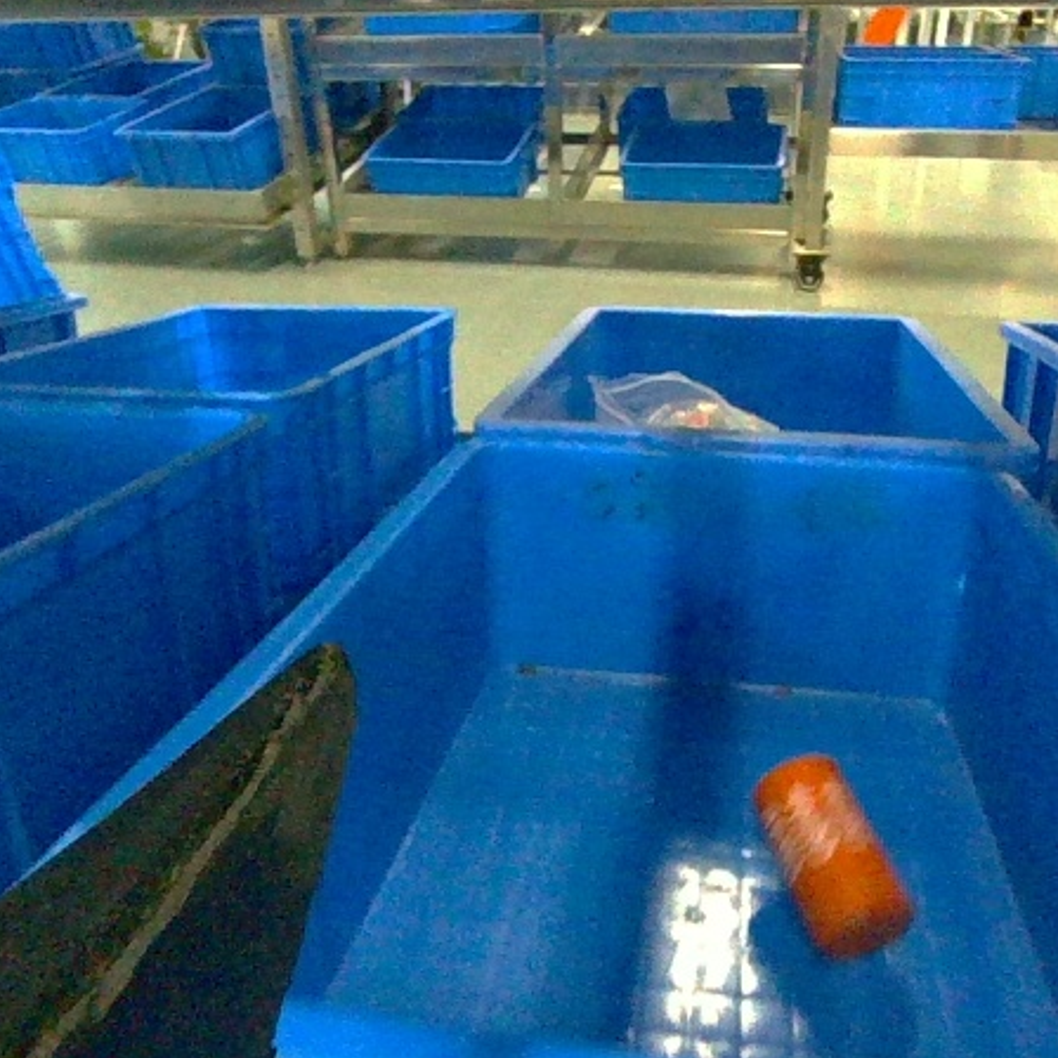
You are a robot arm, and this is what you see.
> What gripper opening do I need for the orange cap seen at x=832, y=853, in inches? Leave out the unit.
1.7
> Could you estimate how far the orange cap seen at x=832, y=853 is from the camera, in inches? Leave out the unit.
16.7
